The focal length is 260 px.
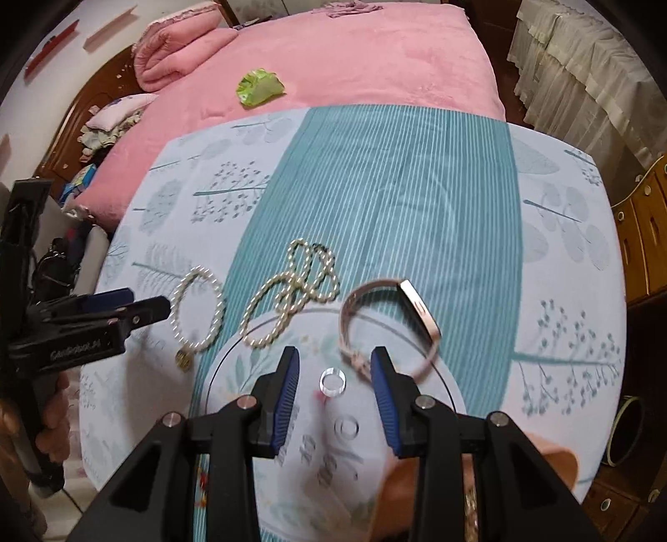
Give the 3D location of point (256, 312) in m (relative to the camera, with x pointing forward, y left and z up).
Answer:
(0.192, 0.061, -0.020)

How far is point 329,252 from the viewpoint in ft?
0.62

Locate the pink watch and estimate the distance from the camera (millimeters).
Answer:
(392, 321), 166 millimeters

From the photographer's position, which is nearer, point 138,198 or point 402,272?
point 402,272

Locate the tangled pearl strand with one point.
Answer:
[292,292]

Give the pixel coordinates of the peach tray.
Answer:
(554,458)

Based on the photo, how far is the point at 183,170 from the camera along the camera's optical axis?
288 mm

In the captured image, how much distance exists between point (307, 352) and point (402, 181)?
15.5 centimetres

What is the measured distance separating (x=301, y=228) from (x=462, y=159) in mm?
159

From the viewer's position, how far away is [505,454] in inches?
1.93

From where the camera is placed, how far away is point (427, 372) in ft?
0.50

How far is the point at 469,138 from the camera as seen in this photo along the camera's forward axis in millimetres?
194

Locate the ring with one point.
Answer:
[333, 381]

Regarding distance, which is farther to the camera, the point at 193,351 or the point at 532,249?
the point at 193,351

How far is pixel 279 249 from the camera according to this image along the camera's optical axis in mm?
204

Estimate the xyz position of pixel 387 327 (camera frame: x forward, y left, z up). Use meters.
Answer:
(0.166, -0.035, -0.027)

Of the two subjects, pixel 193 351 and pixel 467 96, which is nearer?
pixel 193 351

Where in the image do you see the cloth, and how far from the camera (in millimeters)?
[417, 200], 187 millimeters

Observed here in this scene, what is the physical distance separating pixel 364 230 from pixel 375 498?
0.655 feet

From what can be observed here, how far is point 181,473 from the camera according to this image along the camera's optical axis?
0.05 metres

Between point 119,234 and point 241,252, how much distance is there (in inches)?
11.14

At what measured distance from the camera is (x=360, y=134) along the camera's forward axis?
0.22 m
